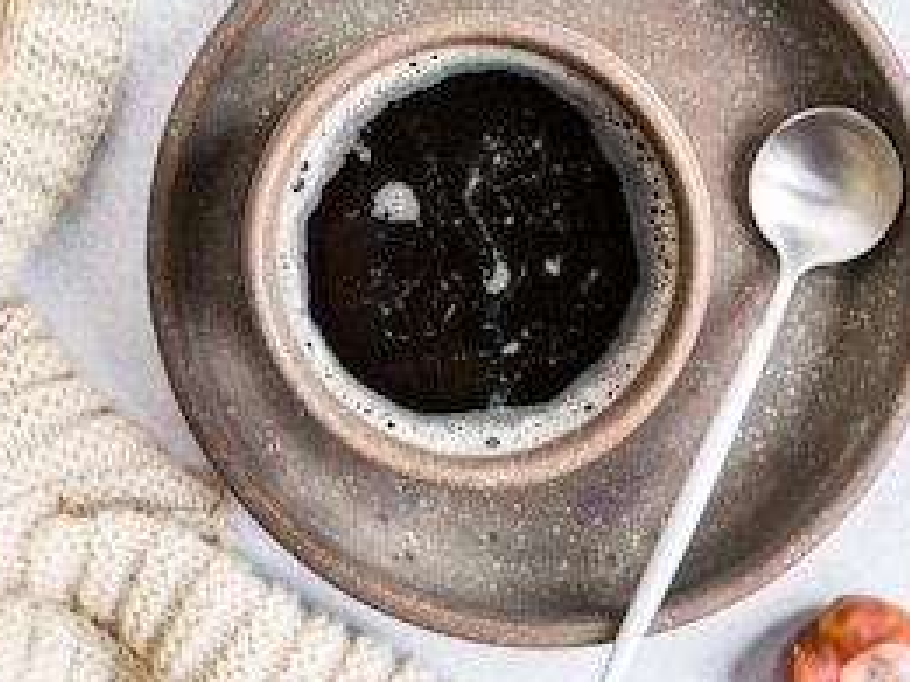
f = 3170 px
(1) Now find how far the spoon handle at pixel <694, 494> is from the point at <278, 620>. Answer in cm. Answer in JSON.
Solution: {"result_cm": 9.0}
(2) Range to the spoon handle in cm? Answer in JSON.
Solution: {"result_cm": 58.9}
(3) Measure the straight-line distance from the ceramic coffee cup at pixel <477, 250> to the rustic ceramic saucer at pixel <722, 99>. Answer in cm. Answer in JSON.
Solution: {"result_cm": 5.5}
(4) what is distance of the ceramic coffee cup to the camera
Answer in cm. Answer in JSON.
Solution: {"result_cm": 59.0}
